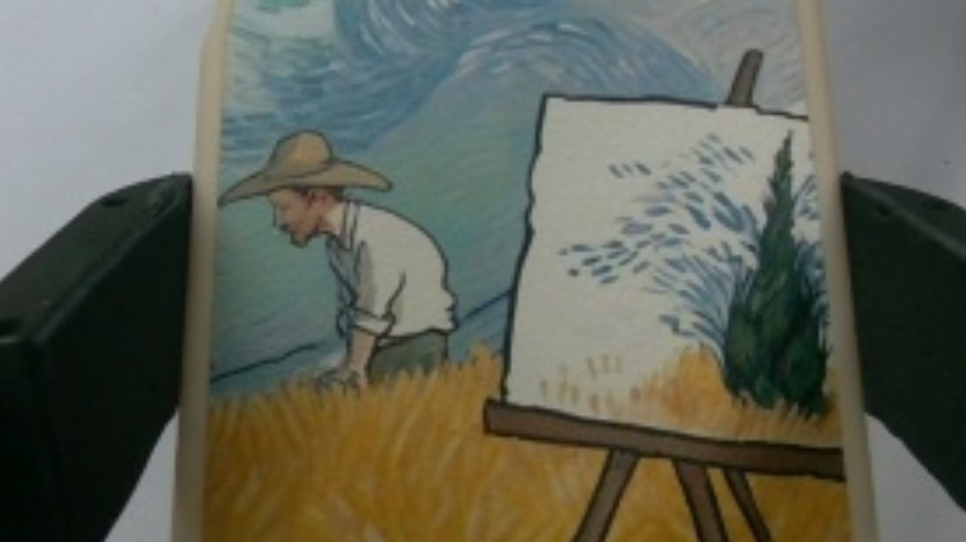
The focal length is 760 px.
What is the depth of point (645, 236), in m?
0.08
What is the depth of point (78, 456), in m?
0.07
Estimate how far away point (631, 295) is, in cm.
8.0
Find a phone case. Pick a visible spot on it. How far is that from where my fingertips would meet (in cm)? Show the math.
Where the fingertips would meet: at (512, 211), depth: about 11.4 cm
Phone case: at (523, 379), depth: about 7.9 cm
Ahead = object depth - fingertip depth = 7.9 - 11.4 = -3.5 cm
Right of the fingertips: about -0.2 cm
Down from the fingertips: about 1.5 cm
Distance = sqrt(ahead^2 + right^2 + down^2) = sqrt((-3.5)^2 + (-0.2)^2 + 1.5^2) = 3.8 cm
